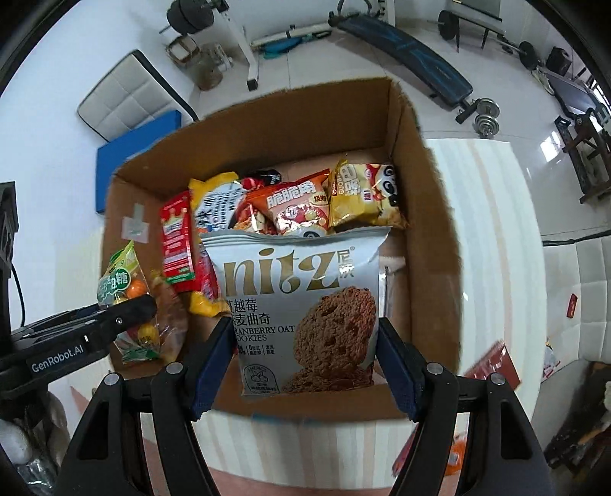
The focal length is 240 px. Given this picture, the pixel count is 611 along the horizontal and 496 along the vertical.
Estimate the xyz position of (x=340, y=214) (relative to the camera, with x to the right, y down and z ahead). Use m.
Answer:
(0.035, -0.040, 0.207)

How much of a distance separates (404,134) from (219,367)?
0.688 feet

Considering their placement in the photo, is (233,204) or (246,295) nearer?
(246,295)

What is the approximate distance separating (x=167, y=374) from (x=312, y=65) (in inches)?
69.58

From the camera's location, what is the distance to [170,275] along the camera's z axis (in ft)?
0.937

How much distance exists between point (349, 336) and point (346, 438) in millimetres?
244

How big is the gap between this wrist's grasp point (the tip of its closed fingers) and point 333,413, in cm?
7.4

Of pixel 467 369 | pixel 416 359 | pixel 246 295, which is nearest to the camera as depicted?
pixel 416 359

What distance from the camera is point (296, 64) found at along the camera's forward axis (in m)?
1.225

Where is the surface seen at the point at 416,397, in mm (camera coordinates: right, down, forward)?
(36, 43, 58)

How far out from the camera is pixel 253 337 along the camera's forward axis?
9.8cm

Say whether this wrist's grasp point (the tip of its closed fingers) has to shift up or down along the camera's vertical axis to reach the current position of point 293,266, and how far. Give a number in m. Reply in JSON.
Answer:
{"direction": "up", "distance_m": 0.033}

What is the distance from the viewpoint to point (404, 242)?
230 millimetres

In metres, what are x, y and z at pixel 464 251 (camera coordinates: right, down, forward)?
(0.189, -0.009, 0.226)

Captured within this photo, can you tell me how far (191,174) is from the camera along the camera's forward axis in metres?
0.271

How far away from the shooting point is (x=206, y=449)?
27.3 centimetres

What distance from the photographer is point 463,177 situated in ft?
0.765

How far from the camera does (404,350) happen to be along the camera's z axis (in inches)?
3.14

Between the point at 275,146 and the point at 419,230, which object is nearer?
the point at 419,230

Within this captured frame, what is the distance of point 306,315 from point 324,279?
17mm

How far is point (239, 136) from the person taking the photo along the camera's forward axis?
219 mm

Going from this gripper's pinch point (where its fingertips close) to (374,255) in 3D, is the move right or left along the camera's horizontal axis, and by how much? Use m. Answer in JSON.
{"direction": "right", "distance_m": 0.029}

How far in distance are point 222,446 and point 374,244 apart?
15.09 inches

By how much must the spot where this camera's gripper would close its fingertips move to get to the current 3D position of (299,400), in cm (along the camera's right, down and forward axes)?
(-0.2, 7.1, 2.5)

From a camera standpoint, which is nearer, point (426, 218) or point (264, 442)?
point (426, 218)

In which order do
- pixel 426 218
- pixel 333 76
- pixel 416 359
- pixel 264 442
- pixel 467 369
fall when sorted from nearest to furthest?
pixel 416 359 → pixel 426 218 → pixel 467 369 → pixel 264 442 → pixel 333 76

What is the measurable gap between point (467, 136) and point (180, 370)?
1.449 meters
